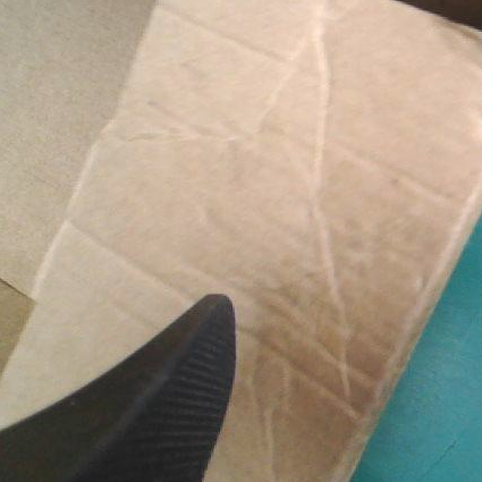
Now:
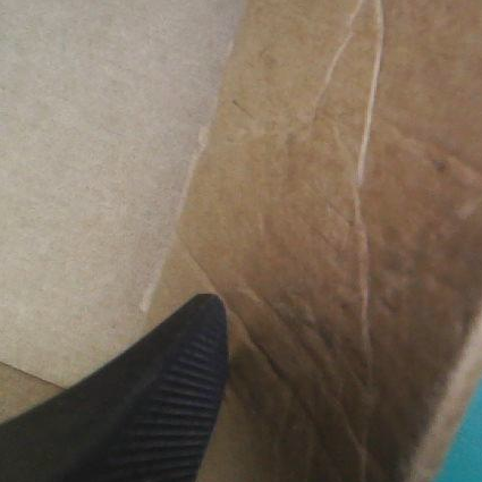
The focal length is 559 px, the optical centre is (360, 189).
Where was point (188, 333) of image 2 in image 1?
on the gripper
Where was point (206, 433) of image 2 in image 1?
on the gripper
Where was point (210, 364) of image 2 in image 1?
on the gripper
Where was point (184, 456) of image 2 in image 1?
on the gripper
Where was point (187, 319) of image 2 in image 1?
on the gripper
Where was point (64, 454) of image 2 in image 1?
on the gripper
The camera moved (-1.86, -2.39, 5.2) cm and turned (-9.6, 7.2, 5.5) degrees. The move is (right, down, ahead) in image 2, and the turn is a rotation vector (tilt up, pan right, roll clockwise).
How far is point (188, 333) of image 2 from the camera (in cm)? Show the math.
In image 1: it moves with the camera, so can't triangulate
Depth by eye ≈ 9.9 cm
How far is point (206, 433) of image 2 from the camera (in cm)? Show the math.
In image 1: it moves with the camera, so can't triangulate
Depth by eye ≈ 11.0 cm
